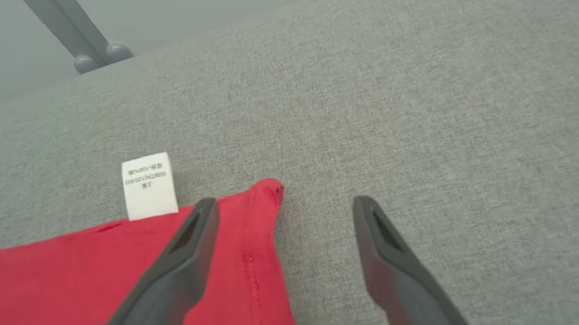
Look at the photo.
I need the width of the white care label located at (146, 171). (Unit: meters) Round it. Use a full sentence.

The physical width of the white care label located at (146, 171) comes out to 0.03 m.

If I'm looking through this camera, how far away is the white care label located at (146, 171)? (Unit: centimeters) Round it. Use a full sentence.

The white care label located at (146, 171) lies at roughly 18 cm from the camera.

